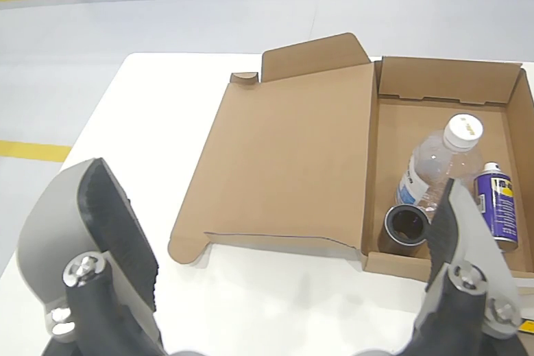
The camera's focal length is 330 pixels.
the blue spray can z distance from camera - 399 millimeters
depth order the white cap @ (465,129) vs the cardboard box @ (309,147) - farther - The cardboard box
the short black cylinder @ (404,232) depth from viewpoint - 378 millimeters
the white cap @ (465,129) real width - 29 millimeters
